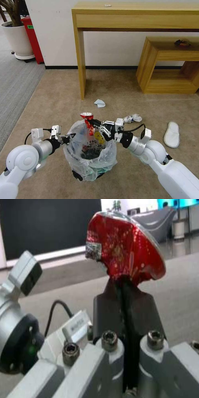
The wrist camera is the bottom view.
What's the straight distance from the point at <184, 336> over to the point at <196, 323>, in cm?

18.7

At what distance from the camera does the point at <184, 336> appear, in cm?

114.8

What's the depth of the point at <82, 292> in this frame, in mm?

2388

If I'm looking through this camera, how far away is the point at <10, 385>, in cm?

105.1

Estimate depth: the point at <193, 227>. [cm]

512.5

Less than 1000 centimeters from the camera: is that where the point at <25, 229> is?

Yes.

